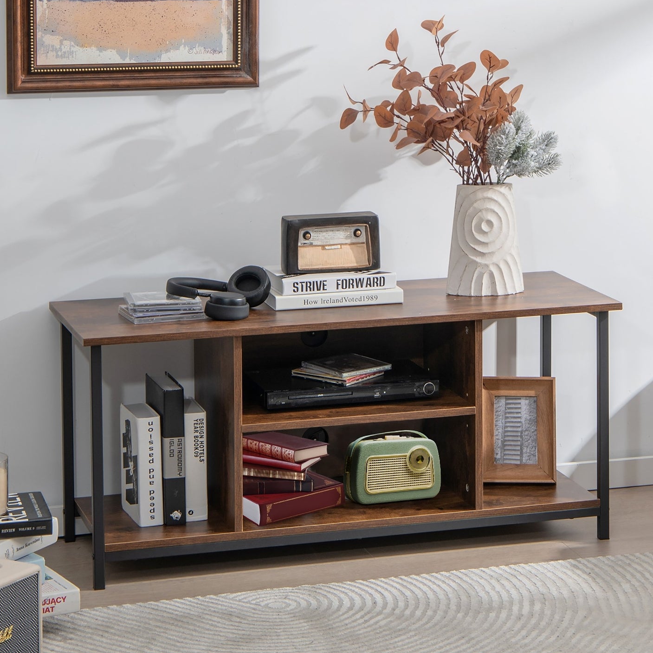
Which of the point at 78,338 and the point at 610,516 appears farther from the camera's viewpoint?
the point at 610,516

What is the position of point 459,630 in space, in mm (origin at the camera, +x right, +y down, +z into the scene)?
(287, 656, 3992)

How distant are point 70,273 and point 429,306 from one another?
97 cm

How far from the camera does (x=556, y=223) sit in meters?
5.45

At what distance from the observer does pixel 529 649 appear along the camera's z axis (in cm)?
385

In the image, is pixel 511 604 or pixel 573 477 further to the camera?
pixel 573 477

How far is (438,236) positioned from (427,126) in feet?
2.08

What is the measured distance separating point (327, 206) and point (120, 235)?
611 millimetres

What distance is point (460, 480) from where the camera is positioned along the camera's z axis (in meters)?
4.89

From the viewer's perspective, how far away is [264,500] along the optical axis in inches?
180

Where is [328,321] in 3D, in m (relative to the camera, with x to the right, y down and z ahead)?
(0.01, -0.01, 4.33)

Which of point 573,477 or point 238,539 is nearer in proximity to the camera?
point 238,539

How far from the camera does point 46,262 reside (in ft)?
15.8

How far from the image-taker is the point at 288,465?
4643mm

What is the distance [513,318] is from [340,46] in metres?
0.90

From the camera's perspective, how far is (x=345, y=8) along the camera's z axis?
4.98m

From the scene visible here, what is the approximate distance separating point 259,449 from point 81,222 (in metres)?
0.76

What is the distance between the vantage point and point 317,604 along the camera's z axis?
4.22 meters

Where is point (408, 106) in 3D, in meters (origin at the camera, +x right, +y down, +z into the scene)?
(0.21, -0.57, 4.81)

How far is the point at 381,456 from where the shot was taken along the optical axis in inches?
187

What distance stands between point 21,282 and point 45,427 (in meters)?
0.42
